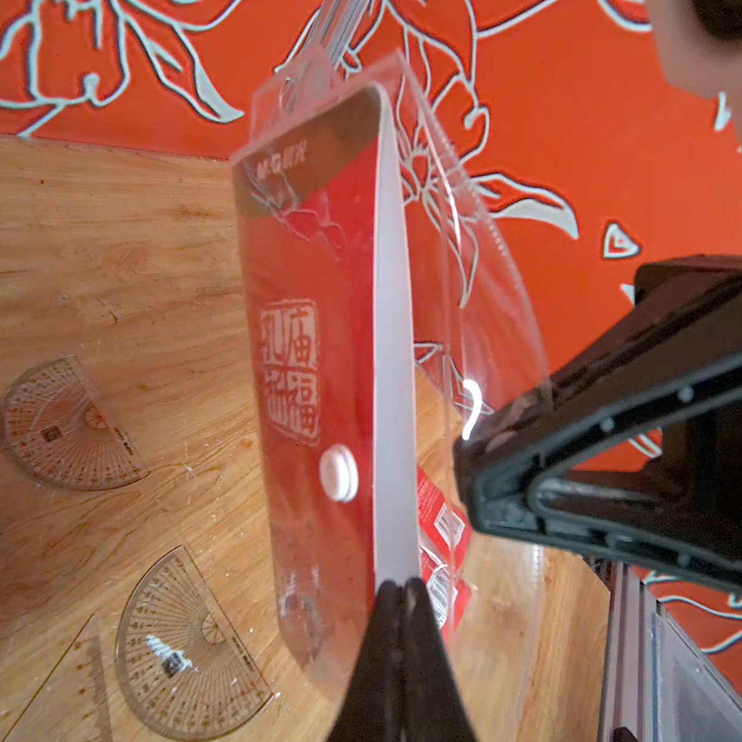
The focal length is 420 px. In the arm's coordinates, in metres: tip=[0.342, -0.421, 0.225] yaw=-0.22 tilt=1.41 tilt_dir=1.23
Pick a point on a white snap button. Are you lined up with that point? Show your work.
White snap button: at (338, 472)
Spot straight below the gripper: below the image
Gap right in the image ≈ -0.021 m
Gap up in the image ≈ 0.023 m
Image right, in the arm's axes = (cos(yaw), sin(yaw)) = (cos(-0.22), sin(-0.22)) = (0.976, -0.218)
Image up, in the arm's axes = (-sin(yaw), cos(yaw)) = (0.218, 0.976)
Move = gap right · image right + gap up · image up = -0.021 · (0.976, -0.218) + 0.023 · (0.218, 0.976) = (-0.015, 0.027) m
New position = tip + move = (0.342, -0.421) + (-0.015, 0.027) = (0.327, -0.394) m
Length of the move = √((-0.015)² + 0.027²) = 0.031 m
Lined up (within 0.02 m)? 0.031 ≥ 0.02, so no
